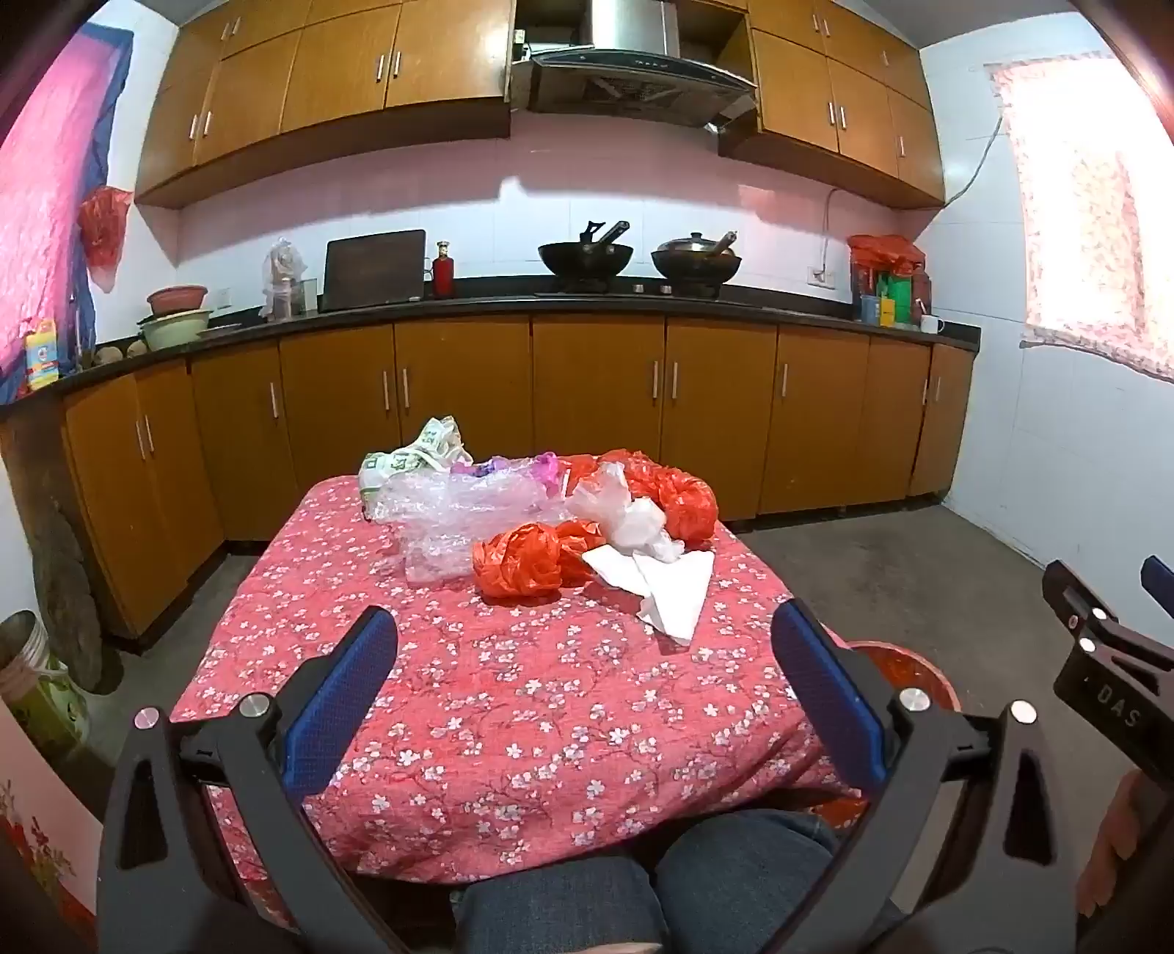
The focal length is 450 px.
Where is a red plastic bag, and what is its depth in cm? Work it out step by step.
Location: (687, 501)
Opposite edges: (682, 540), (690, 475)
Size in pixels = √((690 - 682)² + (540 - 475)²) = 65 px
Real size ≈ 6.9 cm
Distance = focal length × real size / size in pixels = 450 × 6.9 / 65 = 47.8 cm
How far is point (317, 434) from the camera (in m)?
1.16
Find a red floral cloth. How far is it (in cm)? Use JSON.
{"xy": [544, 730], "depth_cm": 25.2}
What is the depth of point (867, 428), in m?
1.44
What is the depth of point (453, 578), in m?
0.41
